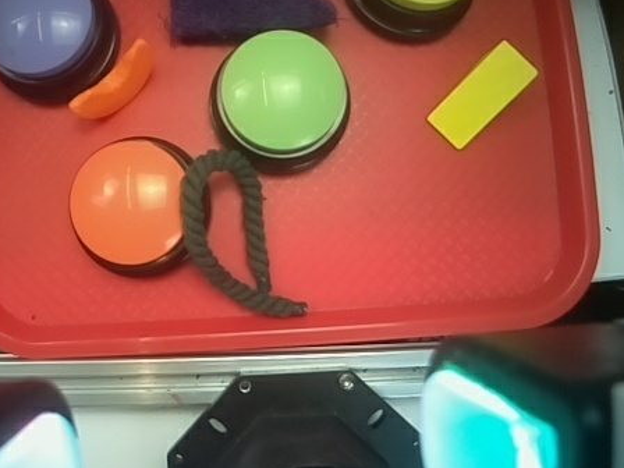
Distance, pixel [368, 24] to the red tray at [447, 266] in centimeters? No need to be exact.
=> 16
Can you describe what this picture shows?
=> Several round coloured buttons, a loop of dark rope, a yellow block, an orange curved piece and a dark purple fuzzy item are seen from above, with parts of a gripper at the bottom edge.
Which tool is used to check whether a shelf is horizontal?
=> A spirit level
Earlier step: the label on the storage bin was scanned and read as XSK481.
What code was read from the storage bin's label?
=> XSK481
Distance of pixel [255, 166] from the lens in centimeters? No need to be exact.
=> 28
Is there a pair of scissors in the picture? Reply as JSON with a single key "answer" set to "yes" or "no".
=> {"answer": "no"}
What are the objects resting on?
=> A red plastic tray
